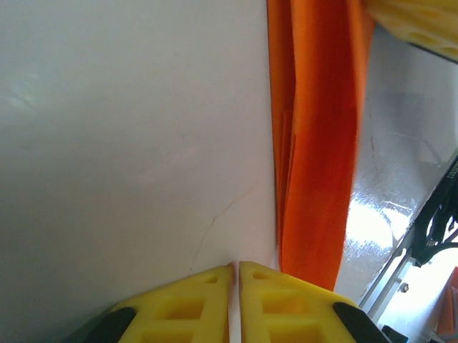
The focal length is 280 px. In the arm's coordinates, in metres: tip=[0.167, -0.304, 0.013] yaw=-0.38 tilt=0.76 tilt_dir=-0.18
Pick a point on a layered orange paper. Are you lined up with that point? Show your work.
Layered orange paper: at (318, 37)
Where the gripper would land if lowered straight down: (232, 274)
Offset right in the picture ≈ 0.030 m
Offset up in the picture ≈ 0.074 m
Picture right, in the arm's axes = (cos(yaw), sin(yaw)) = (cos(-0.38), sin(-0.38)) = (0.929, -0.371)
Picture up, in the arm's axes = (-sin(yaw), cos(yaw)) = (0.371, 0.929)
Move = offset right * picture right + offset up * picture up = 0.030 * (0.929, -0.371) + 0.074 * (0.371, 0.929) = (0.055, 0.058) m
New position = tip + move = (0.167, -0.304) + (0.055, 0.058) = (0.222, -0.246) m
Length of the move = sqrt(0.055^2 + 0.058^2) = 0.080 m
Lined up (within 0.02 m)? 0.080 >= 0.02, so no
